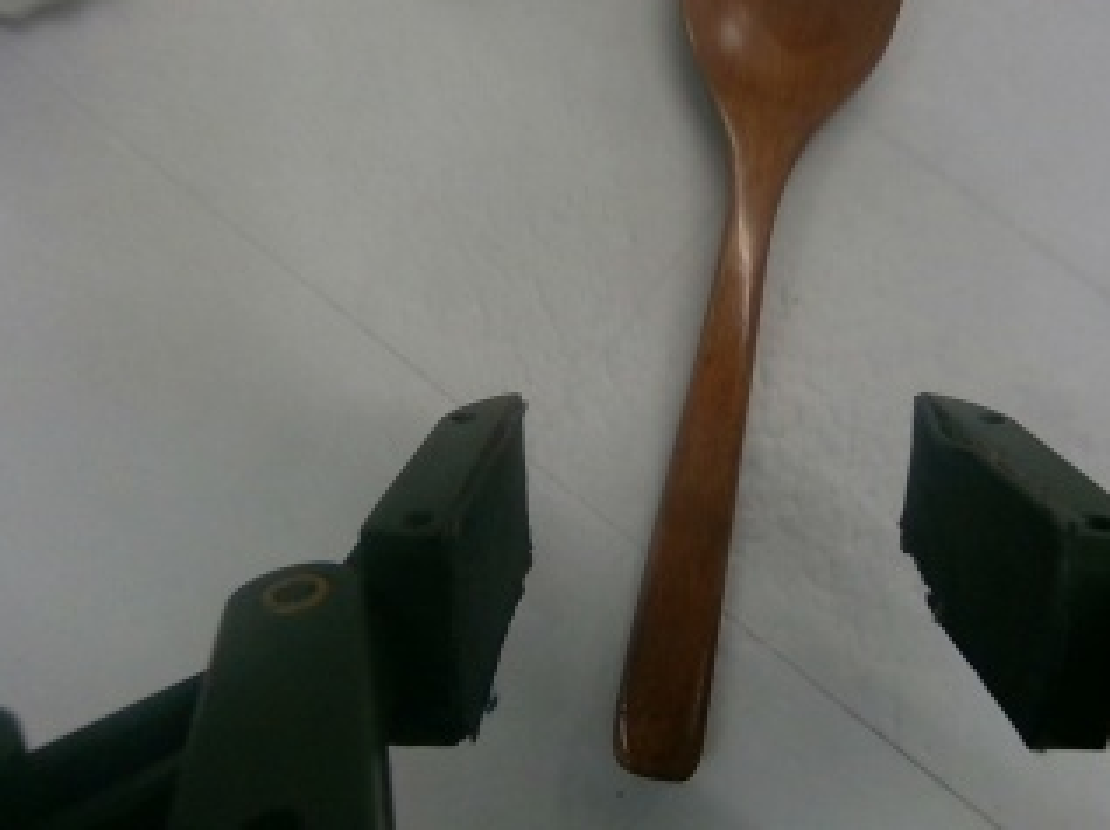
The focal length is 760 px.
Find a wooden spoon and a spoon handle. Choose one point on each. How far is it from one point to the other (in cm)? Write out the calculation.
Wooden spoon: at (789, 43), depth ≈ 13.6 cm
Spoon handle: at (681, 611), depth ≈ 13.6 cm
Difference across the image ≈ 10.3 cm
Depth difference = 13.6 - 13.6 = 0.0 cm
Total distance = √(difference across the image² + depth difference²) = √(10.3² + 0.0²) = 10.3 cm
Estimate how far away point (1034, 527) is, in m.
0.07
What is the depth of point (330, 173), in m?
0.15
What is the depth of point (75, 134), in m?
0.15
